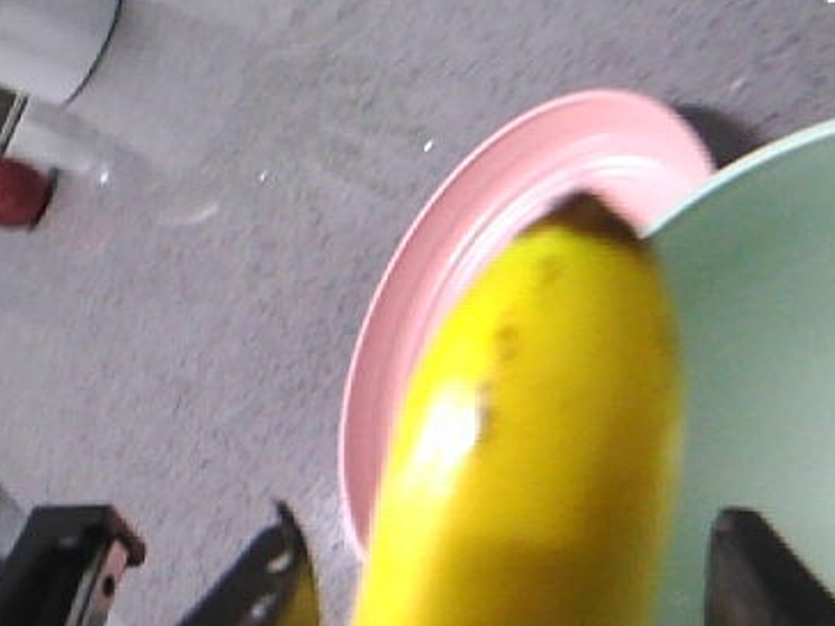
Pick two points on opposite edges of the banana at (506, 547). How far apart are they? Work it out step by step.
Actual span ≈ 3.0 cm
Endpoints: (379, 514), (652, 586)
Span in the image = √((652 − 379)² + (586 − 514)²) = 282 px
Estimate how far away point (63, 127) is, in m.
1.144
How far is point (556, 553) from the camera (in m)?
0.110
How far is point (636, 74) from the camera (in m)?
0.437
